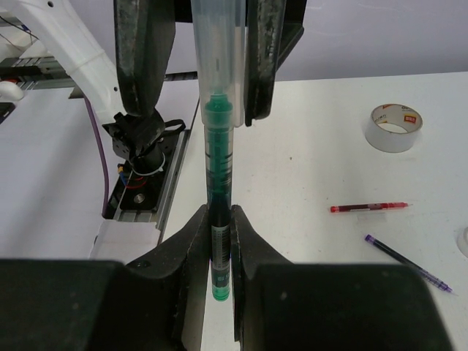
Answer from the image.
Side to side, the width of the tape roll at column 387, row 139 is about 82 millimeters.
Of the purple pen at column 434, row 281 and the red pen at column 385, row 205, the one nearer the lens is the purple pen.
